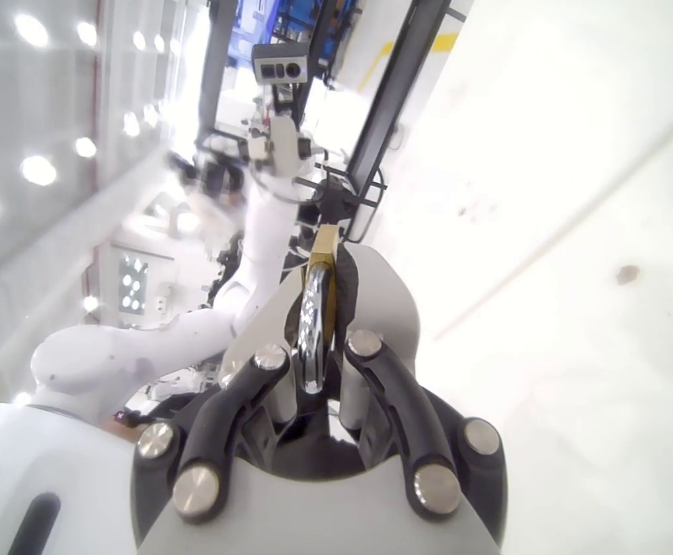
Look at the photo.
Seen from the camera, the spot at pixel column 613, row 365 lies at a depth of 19.8 cm.
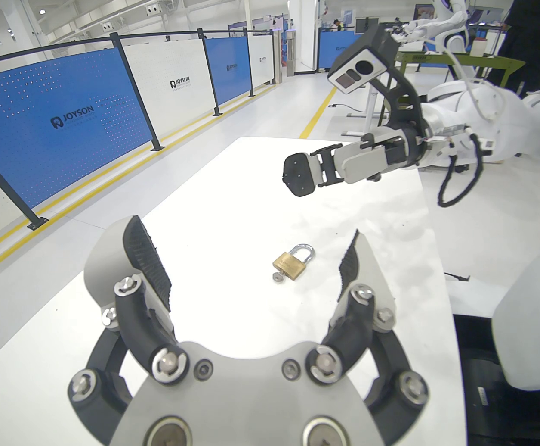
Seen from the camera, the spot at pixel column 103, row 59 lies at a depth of 168.1 cm.
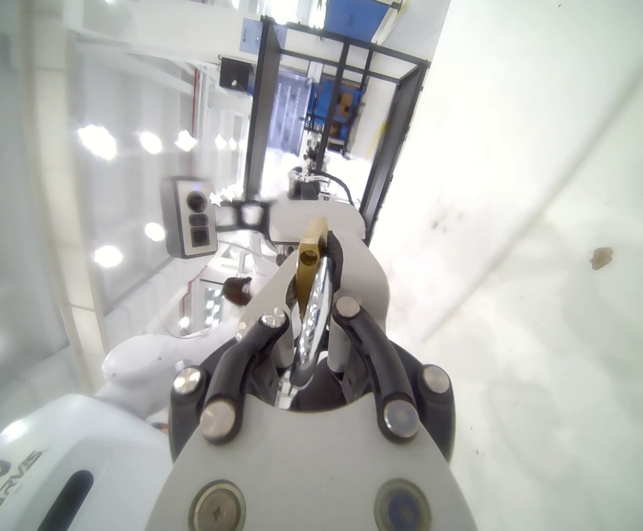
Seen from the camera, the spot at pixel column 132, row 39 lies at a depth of 326.6 cm.
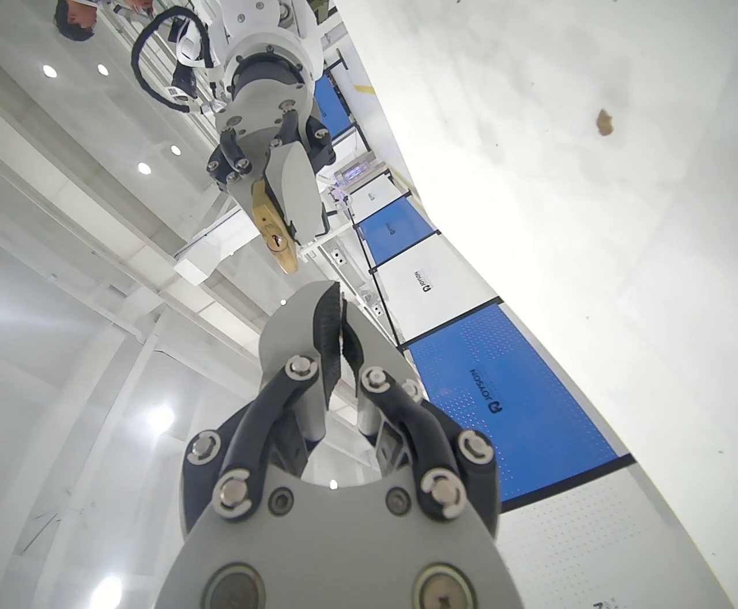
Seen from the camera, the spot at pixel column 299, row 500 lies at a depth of 5.7 cm.
